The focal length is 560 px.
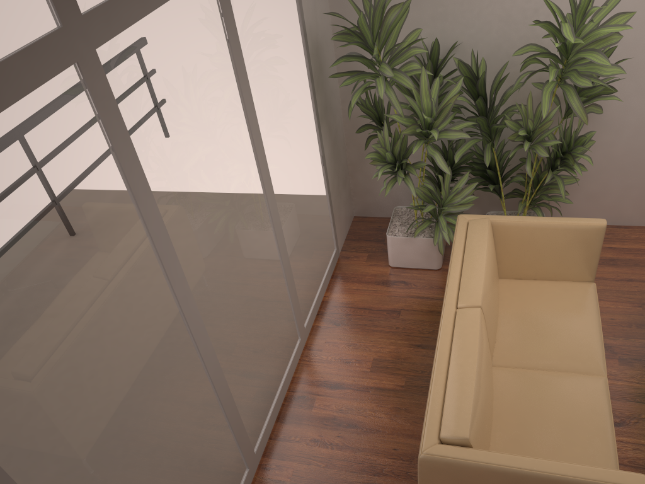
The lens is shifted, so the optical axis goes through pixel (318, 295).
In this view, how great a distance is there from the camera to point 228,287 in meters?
2.74

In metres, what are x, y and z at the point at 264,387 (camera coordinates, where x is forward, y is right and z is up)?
(3.30, -0.32, -0.54)

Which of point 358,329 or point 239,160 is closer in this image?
point 239,160

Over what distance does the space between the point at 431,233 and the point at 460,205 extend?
42cm

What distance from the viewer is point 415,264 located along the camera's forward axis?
4.39m

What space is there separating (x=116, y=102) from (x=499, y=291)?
2.56 metres

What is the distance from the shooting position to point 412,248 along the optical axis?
4.29 m

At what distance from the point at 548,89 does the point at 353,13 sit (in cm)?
155

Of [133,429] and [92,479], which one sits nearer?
[92,479]

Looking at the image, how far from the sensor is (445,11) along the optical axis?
3.75 meters

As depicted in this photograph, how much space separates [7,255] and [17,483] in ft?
2.11

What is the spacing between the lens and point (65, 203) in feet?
5.45

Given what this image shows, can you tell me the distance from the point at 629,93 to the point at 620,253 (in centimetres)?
115

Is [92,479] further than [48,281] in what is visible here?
Yes

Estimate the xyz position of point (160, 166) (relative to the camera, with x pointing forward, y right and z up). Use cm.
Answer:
(211, -60, 49)

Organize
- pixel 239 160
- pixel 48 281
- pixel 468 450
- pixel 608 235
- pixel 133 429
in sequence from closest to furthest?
pixel 48 281
pixel 133 429
pixel 468 450
pixel 239 160
pixel 608 235

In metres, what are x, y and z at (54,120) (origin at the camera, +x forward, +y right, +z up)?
(1.60, -0.76, 0.50)

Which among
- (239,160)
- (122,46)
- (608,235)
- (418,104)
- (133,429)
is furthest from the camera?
(608,235)

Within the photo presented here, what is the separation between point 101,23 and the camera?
1741mm

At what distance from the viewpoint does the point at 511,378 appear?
119 inches

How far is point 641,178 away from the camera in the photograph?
4.16 meters

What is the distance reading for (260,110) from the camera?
116 inches

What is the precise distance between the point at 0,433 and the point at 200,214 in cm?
123
